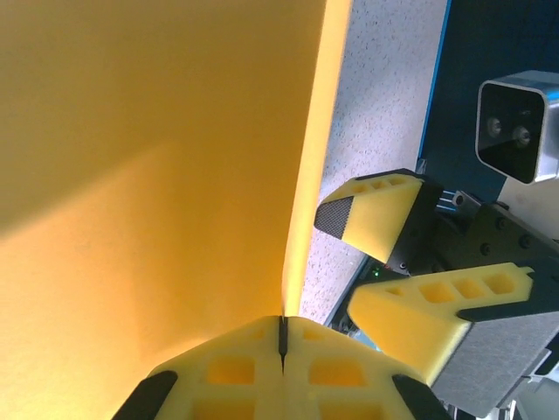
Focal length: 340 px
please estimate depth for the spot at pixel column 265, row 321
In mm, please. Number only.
85
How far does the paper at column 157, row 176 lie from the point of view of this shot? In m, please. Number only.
0.123
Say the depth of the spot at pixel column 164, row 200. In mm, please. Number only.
129
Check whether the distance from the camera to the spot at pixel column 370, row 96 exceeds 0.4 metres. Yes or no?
No.
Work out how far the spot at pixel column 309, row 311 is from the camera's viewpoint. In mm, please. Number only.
320
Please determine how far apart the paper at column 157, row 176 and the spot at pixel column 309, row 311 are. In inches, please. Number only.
9.3
